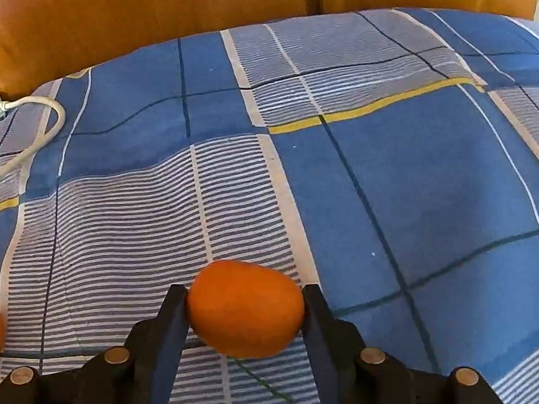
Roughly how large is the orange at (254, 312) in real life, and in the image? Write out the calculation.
True span ~ 3.7 cm
Edges: (187, 297), (301, 324)
Span in pixels = sqrt((301 - 187)**2 + (324 - 297)**2) = 117 px
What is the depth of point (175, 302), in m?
0.10
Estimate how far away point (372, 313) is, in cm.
11.5
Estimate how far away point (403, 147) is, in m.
0.15
